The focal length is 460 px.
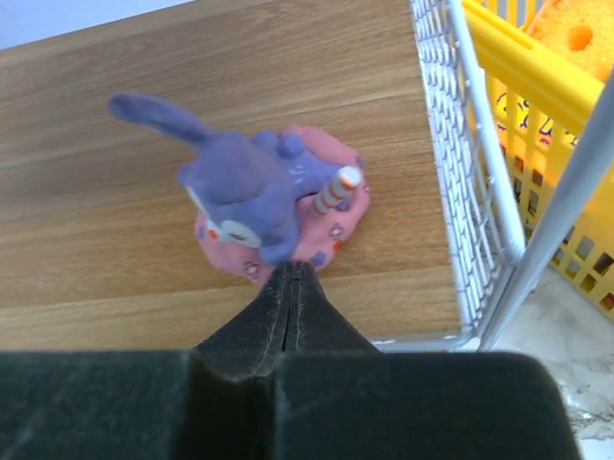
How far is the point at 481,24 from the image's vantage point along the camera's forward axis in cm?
20.7

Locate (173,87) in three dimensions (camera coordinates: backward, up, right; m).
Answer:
(-0.227, 0.071, -0.066)

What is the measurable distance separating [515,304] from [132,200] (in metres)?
0.164

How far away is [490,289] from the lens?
11.1cm

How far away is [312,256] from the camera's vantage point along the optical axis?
0.506ft

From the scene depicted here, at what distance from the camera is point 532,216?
34.0 centimetres

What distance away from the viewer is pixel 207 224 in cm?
15.6

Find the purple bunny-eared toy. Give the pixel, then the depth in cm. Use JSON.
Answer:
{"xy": [264, 194], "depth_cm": 13.9}

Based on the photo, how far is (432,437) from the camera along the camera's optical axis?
0.030 metres

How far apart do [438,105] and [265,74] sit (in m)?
0.084

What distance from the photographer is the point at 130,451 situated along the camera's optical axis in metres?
0.031

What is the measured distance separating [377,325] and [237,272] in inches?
2.05

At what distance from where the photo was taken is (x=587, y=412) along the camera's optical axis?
0.342m

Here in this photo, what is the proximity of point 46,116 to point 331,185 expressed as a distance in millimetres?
181

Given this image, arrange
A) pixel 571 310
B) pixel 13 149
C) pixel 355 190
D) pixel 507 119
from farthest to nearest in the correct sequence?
pixel 571 310
pixel 507 119
pixel 13 149
pixel 355 190

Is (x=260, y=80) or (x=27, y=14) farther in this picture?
(x=27, y=14)

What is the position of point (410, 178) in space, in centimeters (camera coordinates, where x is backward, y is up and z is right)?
(-17.3, 1.9, 3.9)

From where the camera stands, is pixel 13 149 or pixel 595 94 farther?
pixel 13 149
